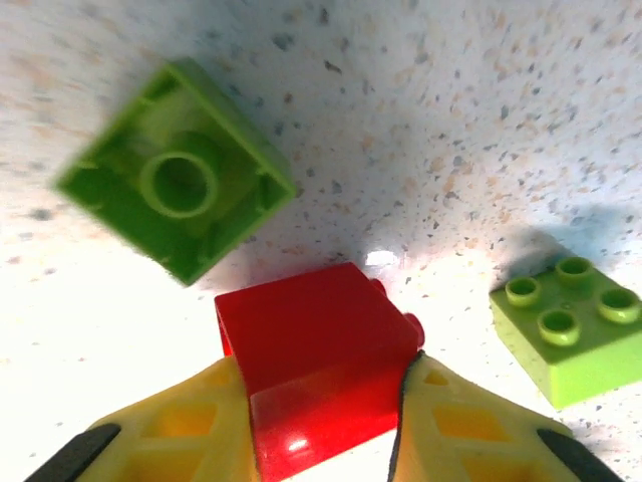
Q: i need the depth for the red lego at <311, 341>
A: Estimated at 84mm.
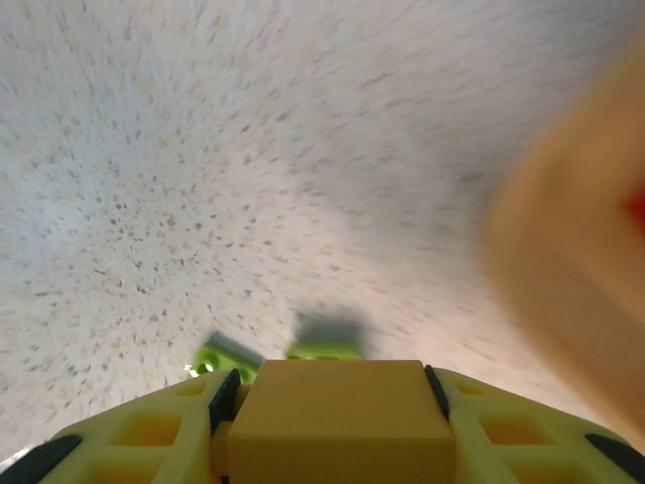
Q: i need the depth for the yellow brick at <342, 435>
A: Estimated at 66mm.
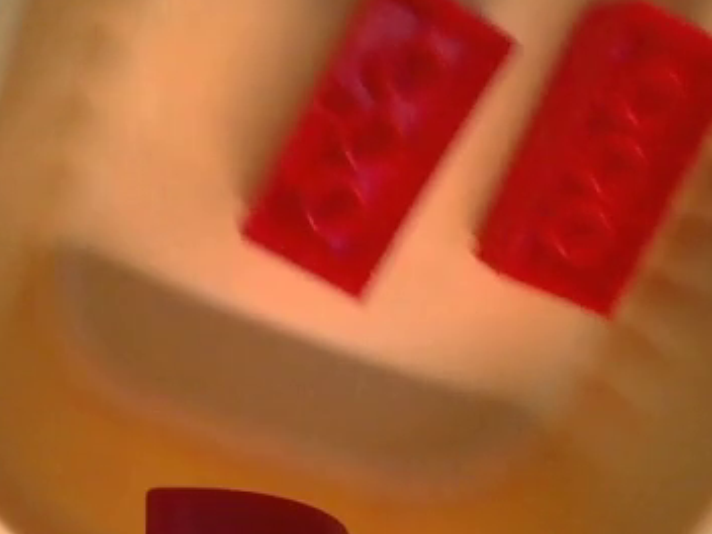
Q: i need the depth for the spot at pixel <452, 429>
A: Estimated at 217mm.
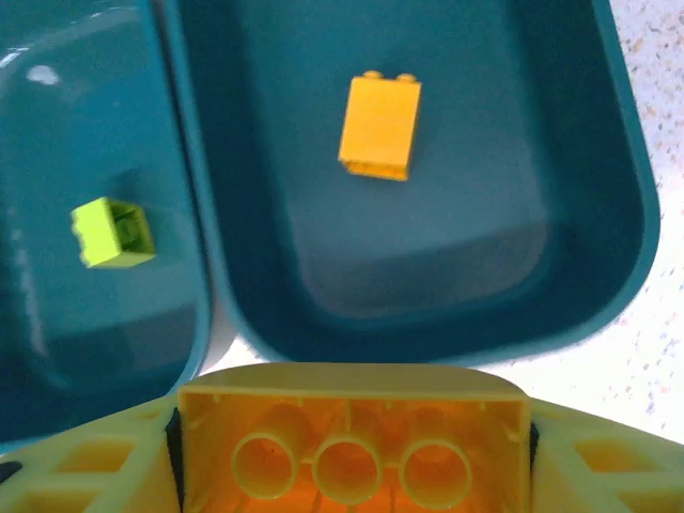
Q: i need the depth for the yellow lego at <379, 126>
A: Estimated at 189mm.
